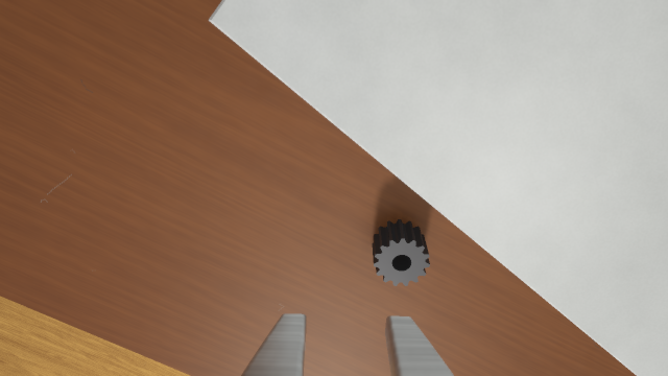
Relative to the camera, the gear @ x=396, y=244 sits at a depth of 22.3 cm.
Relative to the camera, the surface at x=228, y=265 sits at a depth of 25.2 cm.
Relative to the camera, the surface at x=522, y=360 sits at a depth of 27.1 cm.
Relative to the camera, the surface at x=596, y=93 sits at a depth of 15.1 cm.
